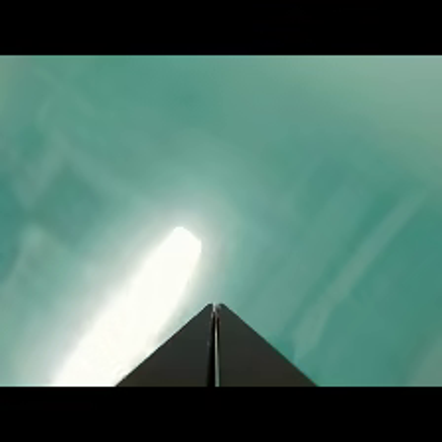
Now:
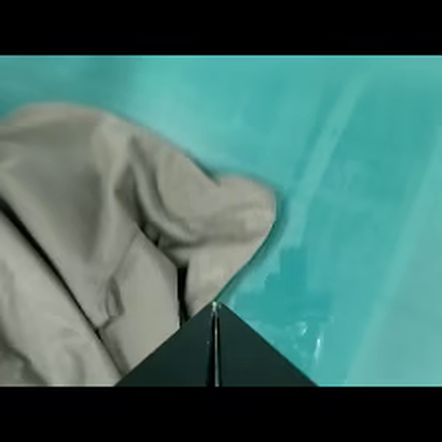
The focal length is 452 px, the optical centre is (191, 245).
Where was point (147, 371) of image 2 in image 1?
on the gripper
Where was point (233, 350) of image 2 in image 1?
on the gripper
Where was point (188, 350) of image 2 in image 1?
on the gripper
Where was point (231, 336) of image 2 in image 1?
on the gripper
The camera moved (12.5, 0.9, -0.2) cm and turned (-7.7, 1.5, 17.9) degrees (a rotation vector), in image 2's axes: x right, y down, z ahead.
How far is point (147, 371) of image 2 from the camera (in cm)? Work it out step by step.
In image 1: it moves with the camera, so can't triangulate
Depth: about 11.4 cm
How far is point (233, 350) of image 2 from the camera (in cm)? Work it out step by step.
In image 1: it moves with the camera, so can't triangulate
Depth: about 12.7 cm
